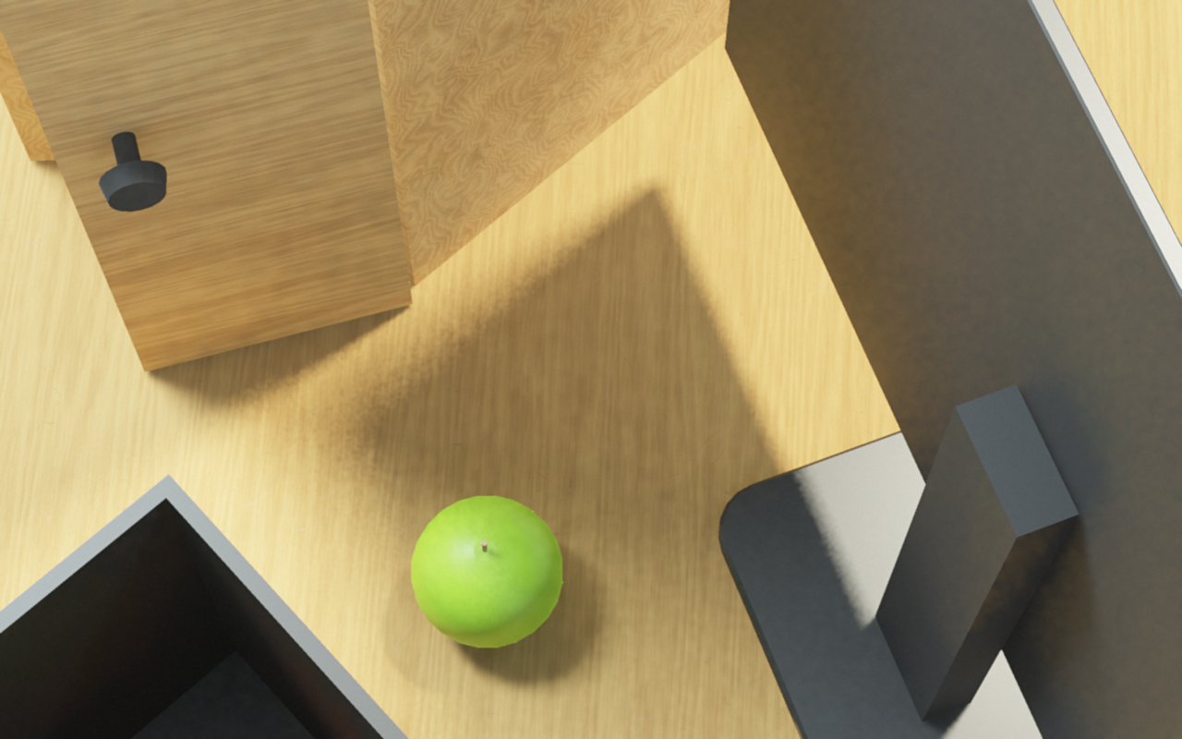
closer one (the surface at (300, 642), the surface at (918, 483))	The surface at (300, 642).
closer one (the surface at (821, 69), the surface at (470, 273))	The surface at (821, 69).
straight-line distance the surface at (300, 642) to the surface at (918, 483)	0.4 meters.
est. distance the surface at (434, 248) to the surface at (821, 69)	0.3 meters.
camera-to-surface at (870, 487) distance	1.2 meters.
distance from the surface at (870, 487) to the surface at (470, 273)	0.2 meters.
